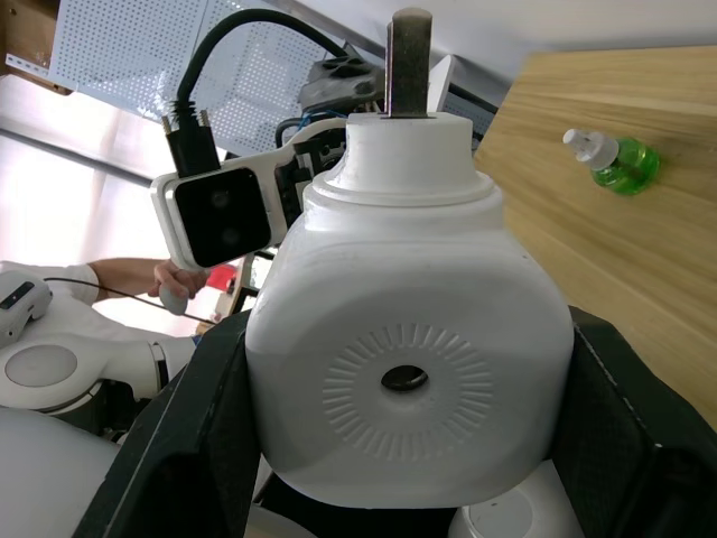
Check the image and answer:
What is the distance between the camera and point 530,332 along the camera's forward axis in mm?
71

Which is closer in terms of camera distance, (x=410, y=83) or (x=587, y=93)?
(x=410, y=83)

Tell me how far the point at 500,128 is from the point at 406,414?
63.1 centimetres

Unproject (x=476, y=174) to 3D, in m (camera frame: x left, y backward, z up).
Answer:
(-0.021, -0.078, 0.017)

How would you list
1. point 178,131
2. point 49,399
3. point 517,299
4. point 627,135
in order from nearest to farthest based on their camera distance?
point 517,299 → point 178,131 → point 49,399 → point 627,135

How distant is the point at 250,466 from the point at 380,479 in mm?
24

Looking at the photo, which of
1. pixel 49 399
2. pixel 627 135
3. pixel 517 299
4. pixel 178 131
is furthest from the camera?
pixel 627 135

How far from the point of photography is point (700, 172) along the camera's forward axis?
1.060ft

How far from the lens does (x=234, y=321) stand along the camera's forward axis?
8.4cm

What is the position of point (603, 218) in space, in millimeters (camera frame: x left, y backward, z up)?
(-221, -391, 47)

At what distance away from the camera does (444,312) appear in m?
0.069

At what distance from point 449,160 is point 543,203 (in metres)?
0.449

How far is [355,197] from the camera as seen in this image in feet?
0.242

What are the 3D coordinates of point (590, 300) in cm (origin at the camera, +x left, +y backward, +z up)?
(-19.9, -37.3, -2.6)

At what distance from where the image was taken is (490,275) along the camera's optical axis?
6.8 cm

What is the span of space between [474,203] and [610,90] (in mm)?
475

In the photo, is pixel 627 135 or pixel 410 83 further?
pixel 627 135

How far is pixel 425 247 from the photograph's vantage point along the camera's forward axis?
69 millimetres

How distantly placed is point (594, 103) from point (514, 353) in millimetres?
487

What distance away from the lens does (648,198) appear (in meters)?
0.356

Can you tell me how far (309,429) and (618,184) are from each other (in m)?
0.390

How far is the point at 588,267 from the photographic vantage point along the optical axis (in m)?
0.388

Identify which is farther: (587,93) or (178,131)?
(587,93)
